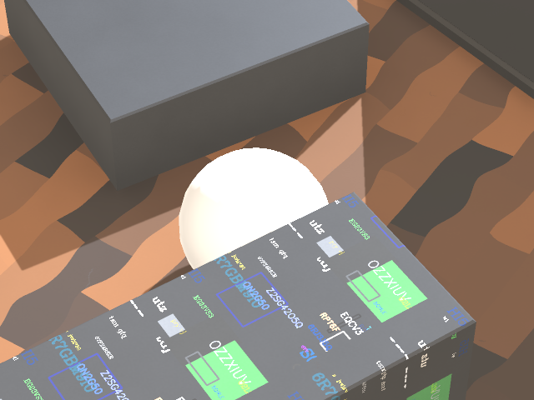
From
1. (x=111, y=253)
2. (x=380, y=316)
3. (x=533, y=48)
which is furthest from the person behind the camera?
(x=533, y=48)

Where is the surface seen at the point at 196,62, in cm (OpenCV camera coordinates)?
(-2.8, -5.5, 65.0)

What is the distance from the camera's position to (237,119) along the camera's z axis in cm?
66.4

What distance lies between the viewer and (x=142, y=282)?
624 millimetres

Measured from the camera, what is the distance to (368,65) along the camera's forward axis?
0.707 m

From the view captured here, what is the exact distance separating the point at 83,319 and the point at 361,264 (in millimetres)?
148

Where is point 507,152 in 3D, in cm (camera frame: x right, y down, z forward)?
(9.9, -2.0, 67.1)

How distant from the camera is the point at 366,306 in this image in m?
0.492

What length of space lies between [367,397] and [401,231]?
16.9 centimetres

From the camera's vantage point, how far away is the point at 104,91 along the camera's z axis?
0.639 meters

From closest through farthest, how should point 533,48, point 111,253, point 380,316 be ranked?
point 380,316
point 111,253
point 533,48

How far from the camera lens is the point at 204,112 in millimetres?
651

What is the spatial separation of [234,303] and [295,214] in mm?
95

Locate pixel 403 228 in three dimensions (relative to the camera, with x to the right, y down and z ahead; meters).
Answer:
(0.054, 0.011, 0.643)

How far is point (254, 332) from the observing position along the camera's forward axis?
0.486 meters

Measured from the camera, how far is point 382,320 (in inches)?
19.24

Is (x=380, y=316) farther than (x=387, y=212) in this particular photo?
No

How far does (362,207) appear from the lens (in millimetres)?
520

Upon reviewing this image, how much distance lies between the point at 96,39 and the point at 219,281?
19.2 cm

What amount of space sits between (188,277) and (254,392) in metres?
0.048

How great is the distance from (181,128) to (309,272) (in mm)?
164

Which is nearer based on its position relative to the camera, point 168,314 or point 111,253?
point 168,314

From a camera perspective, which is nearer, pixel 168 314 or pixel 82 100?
pixel 168 314
